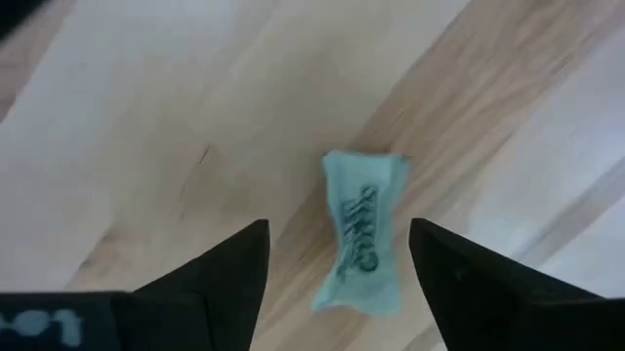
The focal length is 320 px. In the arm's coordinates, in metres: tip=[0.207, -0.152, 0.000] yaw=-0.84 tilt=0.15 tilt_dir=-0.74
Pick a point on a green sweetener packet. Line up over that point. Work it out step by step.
Green sweetener packet: pixel (361, 234)
Spot straight below the gripper: (334, 215)
Gap right in the image ≈ 0.010 m
Gap up in the image ≈ -0.008 m
Image right, in the arm's axes = (cos(yaw), sin(yaw)) = (cos(-0.84), sin(-0.84)) = (0.667, -0.745)
Image up, in the arm's axes = (-sin(yaw), cos(yaw)) = (0.745, 0.667)
Move = gap right × image right + gap up × image up = 0.010 × (0.667, -0.745) + (-0.008) × (0.745, 0.667) = (0.001, -0.013) m
Target = tip + move = (0.207, -0.152) + (0.001, -0.013) = (0.208, -0.165) m
Length of the move = √(0.001² + (-0.013)²) = 0.013 m
Already lined up (within 0.02 m)? 0.013 < 0.02, so yes
